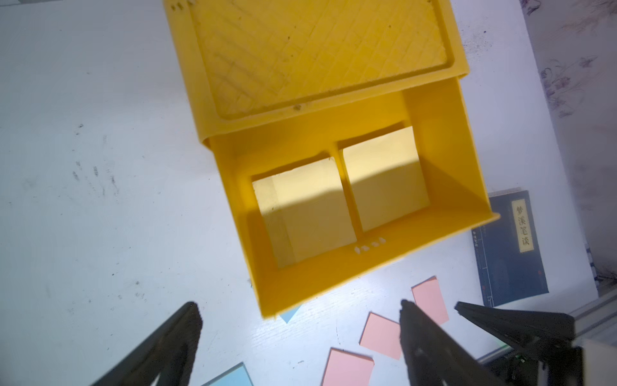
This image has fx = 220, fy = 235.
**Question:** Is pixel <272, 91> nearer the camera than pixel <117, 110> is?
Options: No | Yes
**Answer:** Yes

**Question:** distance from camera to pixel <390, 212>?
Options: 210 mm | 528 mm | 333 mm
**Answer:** 210 mm

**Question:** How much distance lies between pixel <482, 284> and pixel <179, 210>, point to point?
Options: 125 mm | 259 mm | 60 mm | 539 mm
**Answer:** 539 mm

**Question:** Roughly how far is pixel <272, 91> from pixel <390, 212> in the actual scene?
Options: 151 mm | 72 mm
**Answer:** 151 mm

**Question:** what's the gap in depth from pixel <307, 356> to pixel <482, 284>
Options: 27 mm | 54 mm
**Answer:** 54 mm

